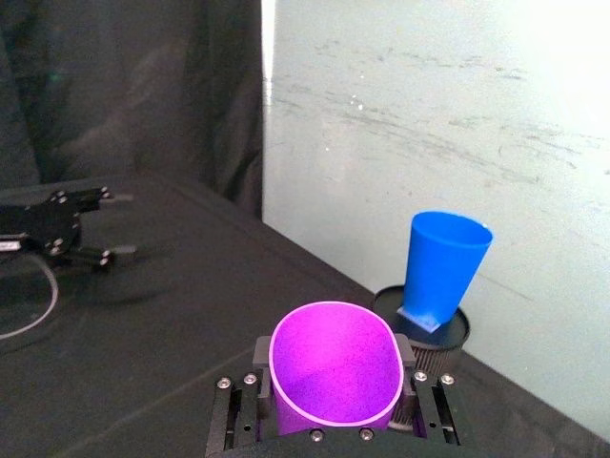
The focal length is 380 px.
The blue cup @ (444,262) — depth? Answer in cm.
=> Approximately 28.3 cm.
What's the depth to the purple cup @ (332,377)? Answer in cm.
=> Approximately 16.9 cm.
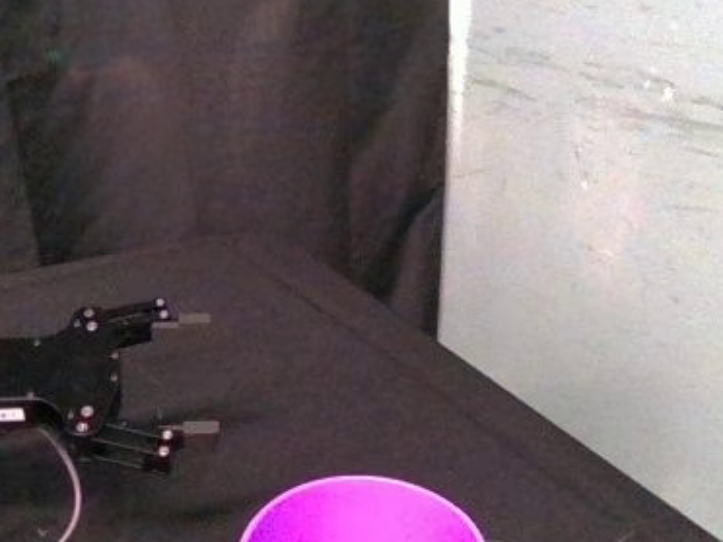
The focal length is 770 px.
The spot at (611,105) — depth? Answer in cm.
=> Approximately 82.0 cm.
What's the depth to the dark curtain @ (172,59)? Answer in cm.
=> Approximately 81.1 cm.
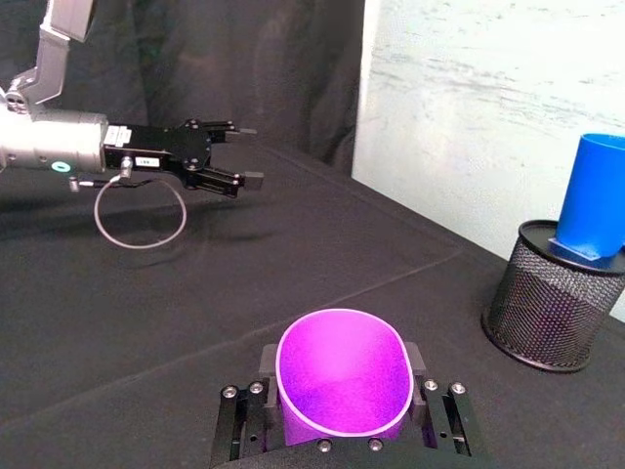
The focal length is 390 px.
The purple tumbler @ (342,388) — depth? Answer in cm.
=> Approximately 17.2 cm.
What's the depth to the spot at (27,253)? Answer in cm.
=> Approximately 39.5 cm.
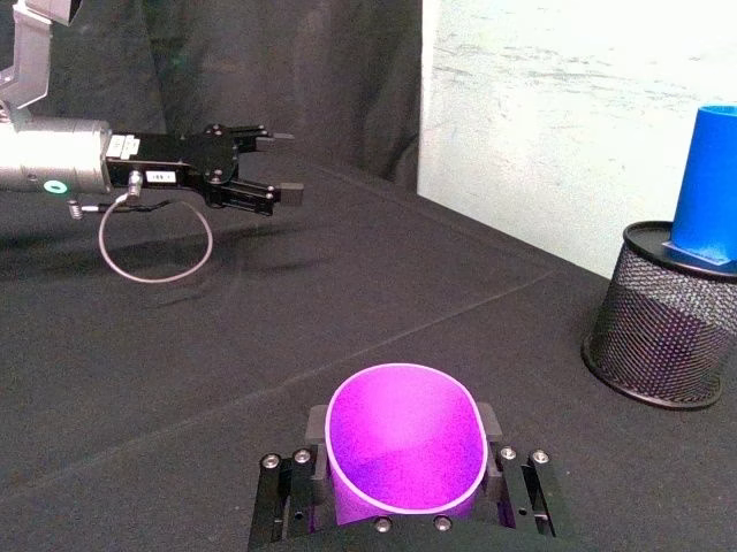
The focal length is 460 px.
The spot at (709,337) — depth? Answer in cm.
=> Approximately 26.3 cm.
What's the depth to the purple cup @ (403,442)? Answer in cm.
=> Approximately 17.2 cm.
